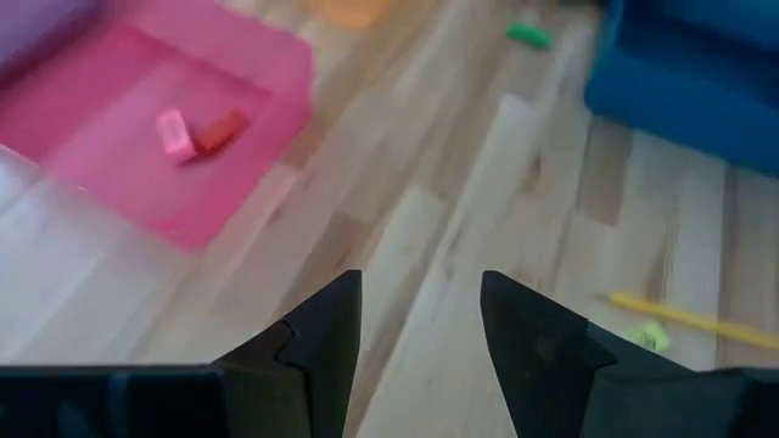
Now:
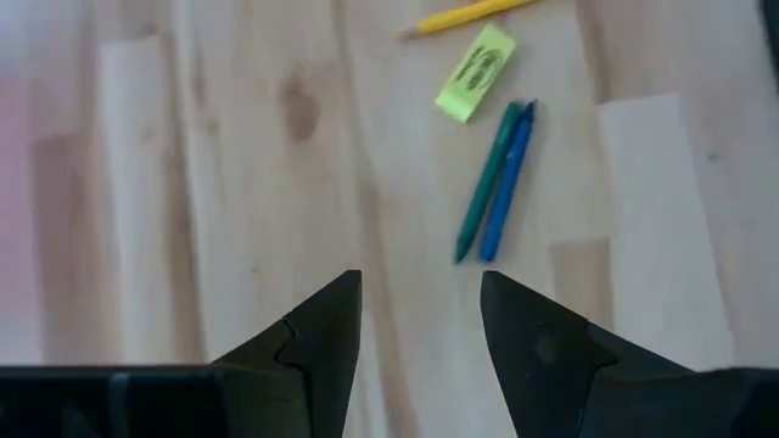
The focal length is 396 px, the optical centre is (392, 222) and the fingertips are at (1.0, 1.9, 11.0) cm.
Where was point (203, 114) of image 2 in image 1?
[448, 261]
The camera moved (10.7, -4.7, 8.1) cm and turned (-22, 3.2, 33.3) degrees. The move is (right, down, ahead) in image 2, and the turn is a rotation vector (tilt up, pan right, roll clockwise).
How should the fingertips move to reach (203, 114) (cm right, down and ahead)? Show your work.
Same point in image 1: (448, 261)
Lens distortion: small
With the camera's turn undone = (448, 261) rotated by (22, -3.2, -33.3) degrees = (397, 81)
Disparity in x = 397 - 203 = 194 px
Pixels from centre = 397 - 392 = 5 px
Depth = (focal length × move right - pixels from centre × move ahead) / disparity = (396 × 10.7 - 5 × 8.1) / 194 = (4237.2 - 40.5) / 194 = 4196.7 / 194 = 21.6 cm
Right of the camera = (x - centre x) × depth / focal length = (203 - 392) × 21.6 / 396 = -10.3 cm
Down from the camera = (y - centre y) × depth / focal length = (114 - 222) × 21.6 / 396 = -5.9 cm
From the fingertips = (right, down, depth) - fingertips = (-10.3, -5.9, 21.6) - (1.0, 1.9, 11.0) = (-11.3, -7.8, 10.6) cm
Is that point where the fingertips would close? no
